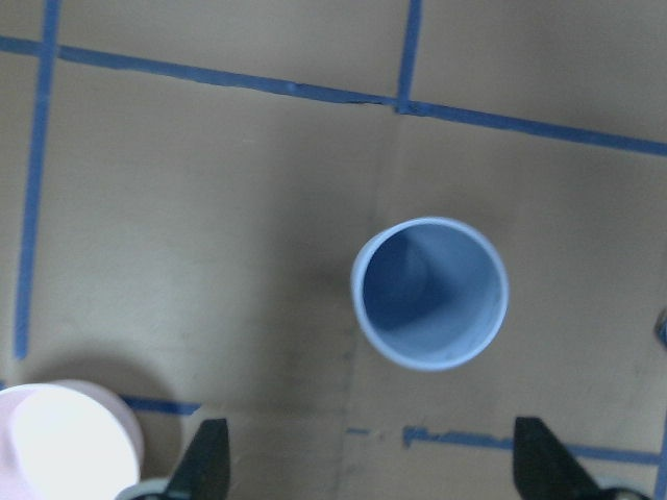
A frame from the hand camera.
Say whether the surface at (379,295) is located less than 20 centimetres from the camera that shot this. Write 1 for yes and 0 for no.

0

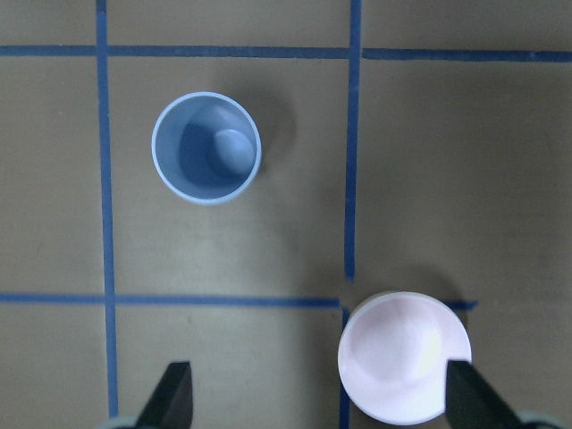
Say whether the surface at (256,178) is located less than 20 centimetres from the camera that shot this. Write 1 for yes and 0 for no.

0

